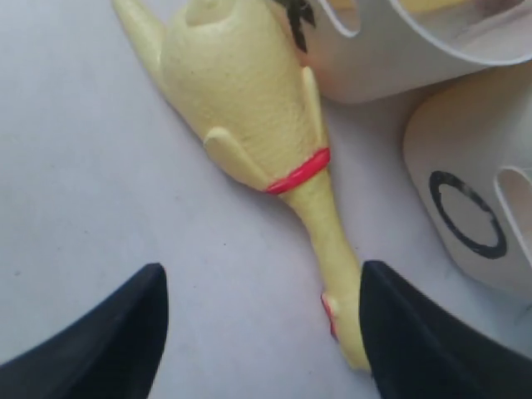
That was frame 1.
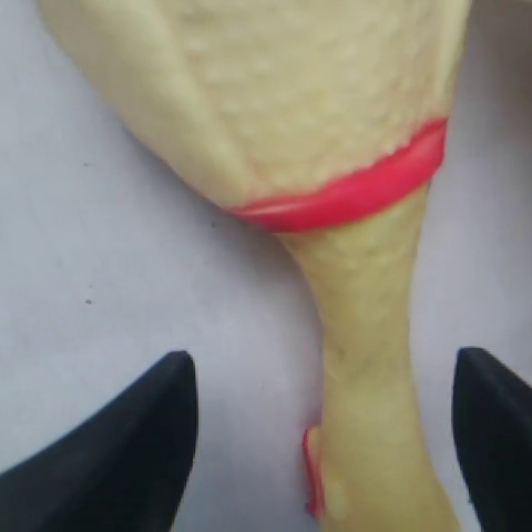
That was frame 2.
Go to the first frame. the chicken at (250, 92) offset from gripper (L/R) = left 0.6 cm
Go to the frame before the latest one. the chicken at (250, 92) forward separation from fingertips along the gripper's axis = 12.5 cm
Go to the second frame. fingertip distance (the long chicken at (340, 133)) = 5.7 cm
